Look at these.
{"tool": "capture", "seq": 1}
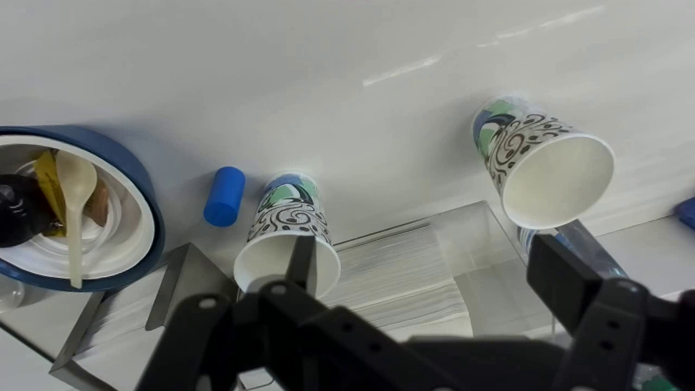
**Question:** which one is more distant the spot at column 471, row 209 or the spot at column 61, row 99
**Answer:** the spot at column 471, row 209

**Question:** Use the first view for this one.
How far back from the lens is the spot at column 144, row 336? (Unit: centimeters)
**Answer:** 38.0 centimeters

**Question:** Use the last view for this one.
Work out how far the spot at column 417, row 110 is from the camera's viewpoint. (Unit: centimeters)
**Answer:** 37.8 centimeters

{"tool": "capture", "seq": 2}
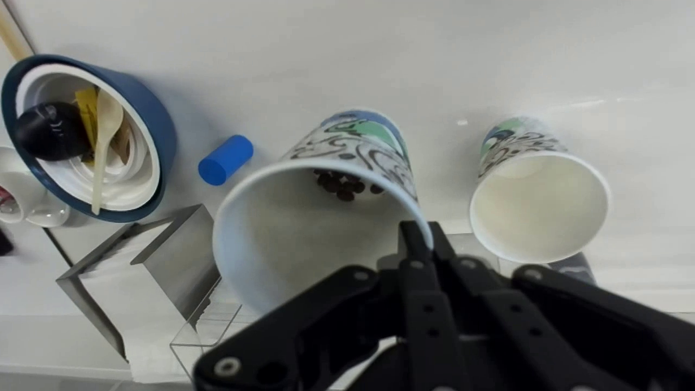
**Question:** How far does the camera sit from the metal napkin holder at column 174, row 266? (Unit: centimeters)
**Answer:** 43.5 centimeters

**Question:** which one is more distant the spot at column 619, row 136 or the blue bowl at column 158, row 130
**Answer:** the blue bowl at column 158, row 130

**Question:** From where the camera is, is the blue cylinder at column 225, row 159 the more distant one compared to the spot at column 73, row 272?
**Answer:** no

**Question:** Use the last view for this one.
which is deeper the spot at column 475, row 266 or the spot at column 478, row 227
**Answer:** the spot at column 478, row 227

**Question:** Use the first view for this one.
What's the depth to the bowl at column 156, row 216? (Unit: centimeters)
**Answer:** 36.3 centimeters

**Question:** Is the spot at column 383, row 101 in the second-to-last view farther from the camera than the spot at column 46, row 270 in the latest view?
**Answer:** no

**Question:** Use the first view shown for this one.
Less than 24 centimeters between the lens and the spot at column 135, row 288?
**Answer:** no

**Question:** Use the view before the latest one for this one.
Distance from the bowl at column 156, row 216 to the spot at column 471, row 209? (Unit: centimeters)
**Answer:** 32.9 centimeters

